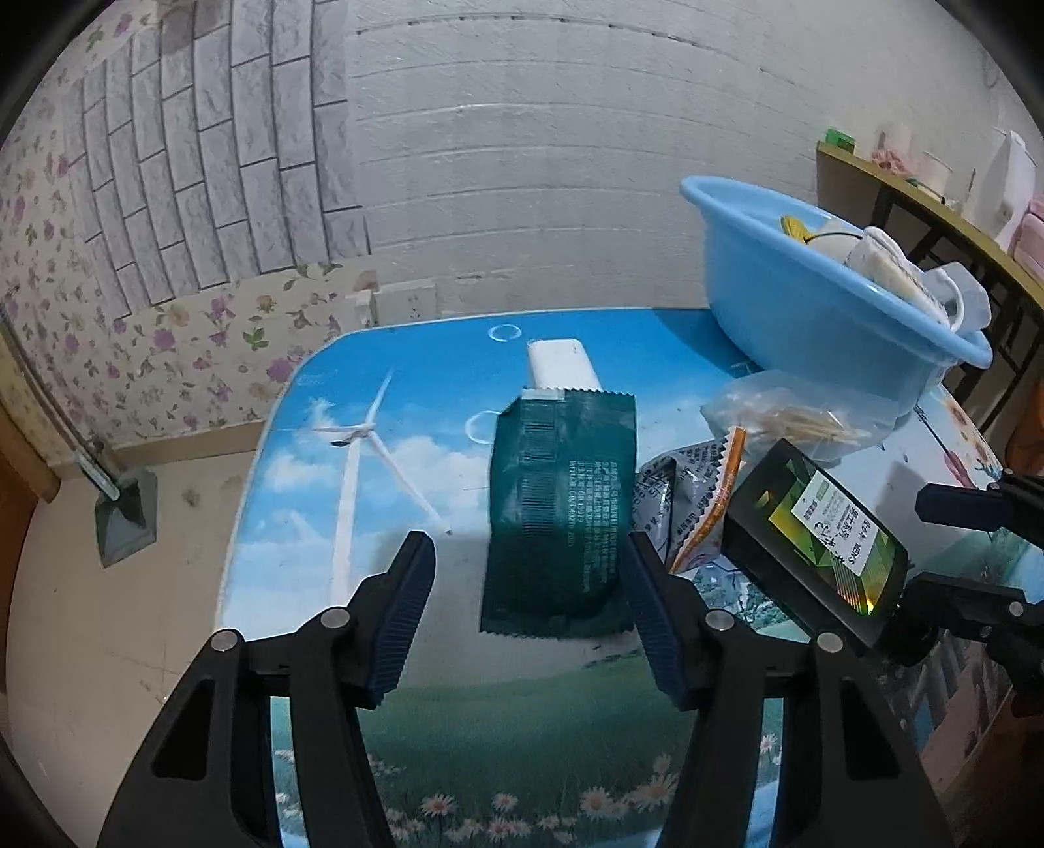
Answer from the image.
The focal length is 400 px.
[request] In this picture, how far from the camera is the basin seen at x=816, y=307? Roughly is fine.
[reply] 15 centimetres
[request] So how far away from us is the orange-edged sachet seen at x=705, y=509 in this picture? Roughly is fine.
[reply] 11 centimetres
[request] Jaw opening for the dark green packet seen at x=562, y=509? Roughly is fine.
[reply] 5 centimetres
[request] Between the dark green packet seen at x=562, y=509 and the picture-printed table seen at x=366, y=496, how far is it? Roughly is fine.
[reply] 8 centimetres
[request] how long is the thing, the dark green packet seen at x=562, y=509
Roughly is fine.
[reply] 9 centimetres
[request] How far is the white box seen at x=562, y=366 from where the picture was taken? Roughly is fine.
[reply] 16 centimetres
